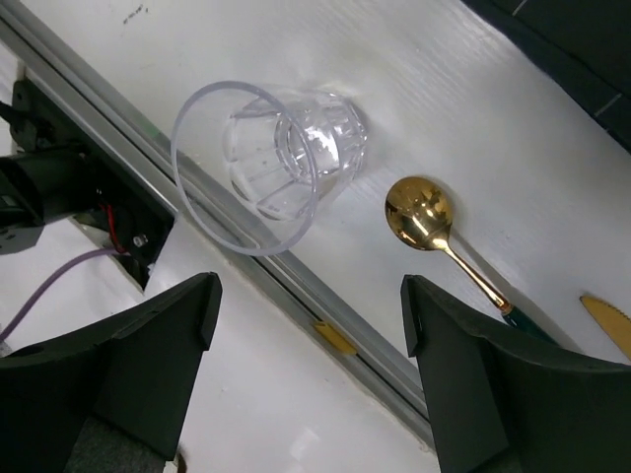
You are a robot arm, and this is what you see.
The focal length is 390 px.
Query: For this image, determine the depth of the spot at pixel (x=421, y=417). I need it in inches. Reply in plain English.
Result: It's about 12.3 inches away.
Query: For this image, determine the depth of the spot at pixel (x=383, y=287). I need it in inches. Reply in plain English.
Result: It's about 10.9 inches away.
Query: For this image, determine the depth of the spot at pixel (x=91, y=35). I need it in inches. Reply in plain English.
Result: It's about 12.1 inches away.
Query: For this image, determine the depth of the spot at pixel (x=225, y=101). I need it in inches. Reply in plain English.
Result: It's about 10.9 inches away.
